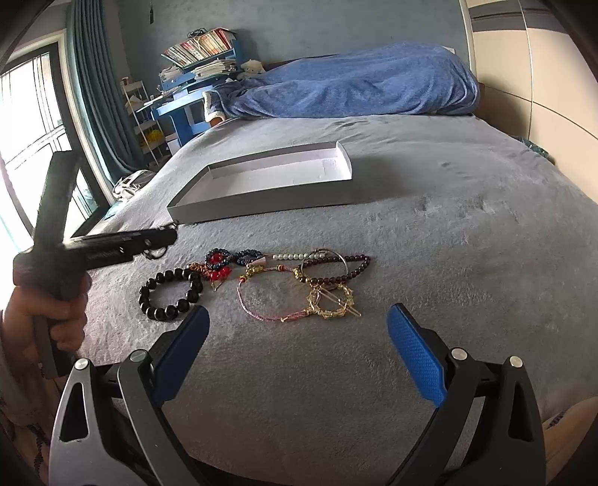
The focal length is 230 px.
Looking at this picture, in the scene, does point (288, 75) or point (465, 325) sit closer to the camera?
point (465, 325)

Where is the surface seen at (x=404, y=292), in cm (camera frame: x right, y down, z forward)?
(9.5, 4.2, 18.4)

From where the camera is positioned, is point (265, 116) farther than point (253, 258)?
Yes

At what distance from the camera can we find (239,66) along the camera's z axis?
134.5 centimetres

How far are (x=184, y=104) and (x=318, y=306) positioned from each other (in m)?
1.806

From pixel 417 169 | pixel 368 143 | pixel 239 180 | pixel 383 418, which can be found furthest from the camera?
pixel 368 143

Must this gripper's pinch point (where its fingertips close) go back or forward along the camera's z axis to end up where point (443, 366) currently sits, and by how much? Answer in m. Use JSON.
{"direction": "back", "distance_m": 0.070}

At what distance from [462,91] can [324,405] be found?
45.64 inches

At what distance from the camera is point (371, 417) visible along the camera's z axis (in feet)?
0.374

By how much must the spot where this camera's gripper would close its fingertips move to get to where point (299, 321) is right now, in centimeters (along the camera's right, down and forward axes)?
(0.2, 2.7, 5.5)

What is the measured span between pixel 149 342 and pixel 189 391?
7.6 centimetres

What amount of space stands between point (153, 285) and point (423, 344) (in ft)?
0.938

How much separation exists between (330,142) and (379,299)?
354 mm

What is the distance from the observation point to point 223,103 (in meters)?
0.992

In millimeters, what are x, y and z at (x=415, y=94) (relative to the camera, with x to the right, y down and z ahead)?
(515, -655, 739)

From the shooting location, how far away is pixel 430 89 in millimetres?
691

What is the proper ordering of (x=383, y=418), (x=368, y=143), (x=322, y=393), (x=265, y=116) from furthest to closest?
1. (x=265, y=116)
2. (x=368, y=143)
3. (x=322, y=393)
4. (x=383, y=418)

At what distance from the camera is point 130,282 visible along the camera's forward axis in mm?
263

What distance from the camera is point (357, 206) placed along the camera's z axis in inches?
11.93

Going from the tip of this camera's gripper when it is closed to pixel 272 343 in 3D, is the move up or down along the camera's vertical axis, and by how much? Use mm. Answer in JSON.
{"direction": "down", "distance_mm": 42}

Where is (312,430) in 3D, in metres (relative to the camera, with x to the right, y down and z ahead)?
(0.011, 0.121, 0.114)

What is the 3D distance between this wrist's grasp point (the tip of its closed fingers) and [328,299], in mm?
74

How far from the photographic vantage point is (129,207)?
0.461m

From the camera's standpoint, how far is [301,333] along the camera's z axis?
175 mm

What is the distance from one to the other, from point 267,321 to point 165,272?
0.517 ft

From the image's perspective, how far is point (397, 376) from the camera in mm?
131

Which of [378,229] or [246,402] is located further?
[378,229]
